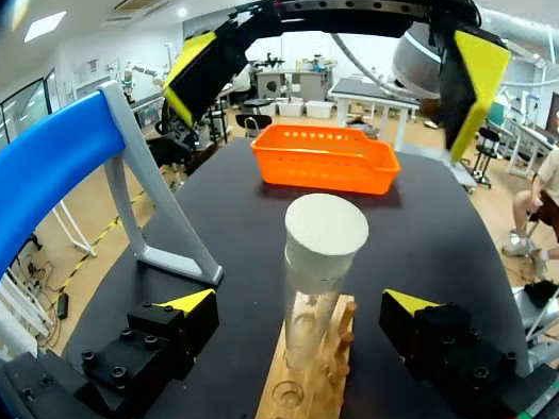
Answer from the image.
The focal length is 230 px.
Q1. How far away does the spot at x=153, y=82 sit from the point where this was shot?
A) 2.0 m
B) 4.2 m
C) 8.5 m
D) 17.5 m
A1. A) 2.0 m

Q2. Need depth of the spot at x=472, y=156 from the camera.
A) 1.5 m
B) 2.4 m
C) 0.9 m
D) 0.6 m
A2. B) 2.4 m

Q3. Checking: how far is the spot at x=248, y=91 from my camera right now?
A) 7.9 m
B) 4.0 m
A3. B) 4.0 m

Q4. Depth estimate for the spot at x=351, y=361, please.
A) 0.1 m
B) 0.4 m
C) 0.2 m
D) 0.9 m
A4. C) 0.2 m

Q5. Find the depth of the spot at x=208, y=223.
A) 0.6 m
B) 0.4 m
C) 0.3 m
A5. B) 0.4 m

Q6. how far away is the spot at x=291, y=76 from the camera in this shot
A) 3.7 m
B) 7.9 m
A6. A) 3.7 m

